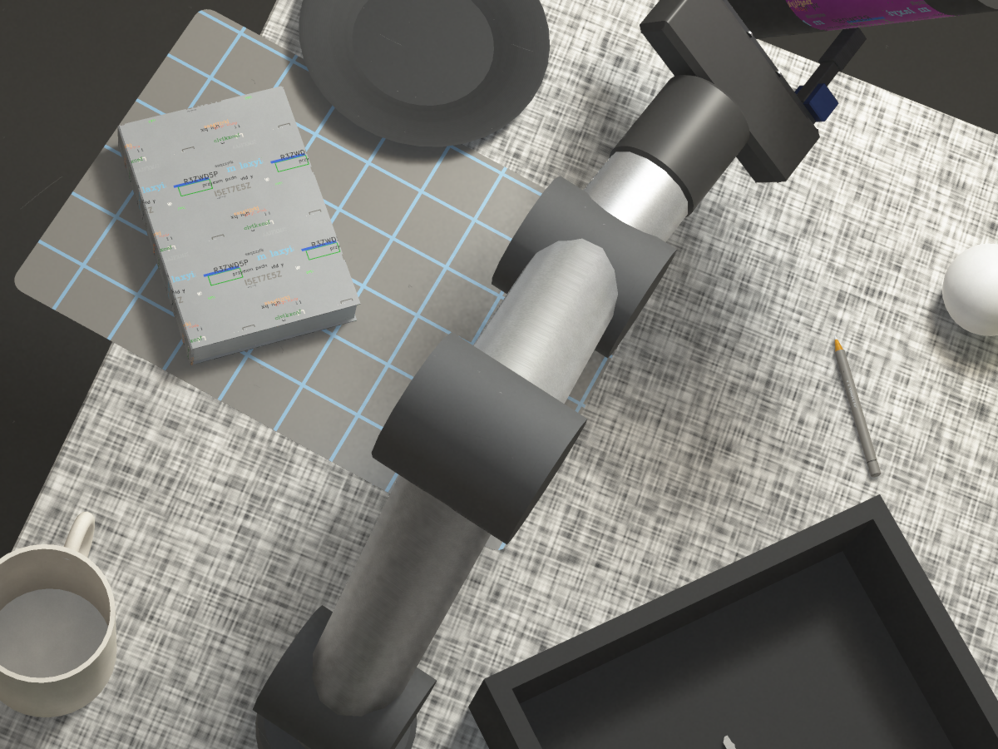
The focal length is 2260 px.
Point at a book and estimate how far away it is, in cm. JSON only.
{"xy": [237, 225], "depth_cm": 156.8}
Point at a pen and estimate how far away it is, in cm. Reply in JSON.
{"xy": [857, 409], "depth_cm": 161.0}
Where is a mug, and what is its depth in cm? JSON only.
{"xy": [55, 626], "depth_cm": 147.2}
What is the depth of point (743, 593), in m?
1.533
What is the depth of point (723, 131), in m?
1.395
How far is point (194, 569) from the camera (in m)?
1.504
